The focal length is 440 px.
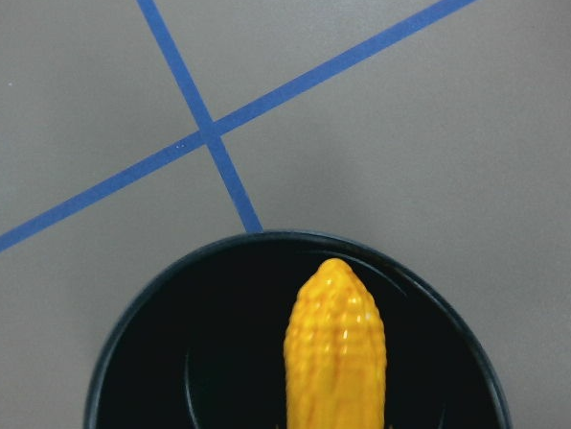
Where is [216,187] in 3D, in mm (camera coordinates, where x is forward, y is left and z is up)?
(275, 43, 17)

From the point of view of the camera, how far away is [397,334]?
0.247 m

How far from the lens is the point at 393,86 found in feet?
0.850

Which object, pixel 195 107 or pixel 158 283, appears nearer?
pixel 158 283

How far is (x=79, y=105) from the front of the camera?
0.965ft

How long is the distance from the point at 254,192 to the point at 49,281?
149mm

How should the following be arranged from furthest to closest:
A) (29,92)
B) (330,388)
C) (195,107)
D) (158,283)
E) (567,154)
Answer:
(29,92), (195,107), (567,154), (158,283), (330,388)

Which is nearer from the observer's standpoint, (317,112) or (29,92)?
(317,112)

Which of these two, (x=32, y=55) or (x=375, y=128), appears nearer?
(x=375, y=128)

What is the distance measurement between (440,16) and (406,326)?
180 millimetres

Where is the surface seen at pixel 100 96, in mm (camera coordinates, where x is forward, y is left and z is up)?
(292, 122, 78)

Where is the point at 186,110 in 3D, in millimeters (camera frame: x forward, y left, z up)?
(281, 63, 66)

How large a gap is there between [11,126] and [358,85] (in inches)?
9.23

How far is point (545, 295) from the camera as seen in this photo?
0.241 meters

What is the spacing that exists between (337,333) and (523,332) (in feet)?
0.451

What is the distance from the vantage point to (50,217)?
0.967ft

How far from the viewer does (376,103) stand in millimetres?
261

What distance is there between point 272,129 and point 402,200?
8.9 cm

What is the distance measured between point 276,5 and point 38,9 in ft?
0.545

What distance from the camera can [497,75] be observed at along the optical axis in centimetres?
24.9

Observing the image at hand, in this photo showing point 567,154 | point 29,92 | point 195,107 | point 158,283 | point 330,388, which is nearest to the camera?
point 330,388

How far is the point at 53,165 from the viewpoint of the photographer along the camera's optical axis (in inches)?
11.64

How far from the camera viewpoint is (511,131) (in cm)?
24.7
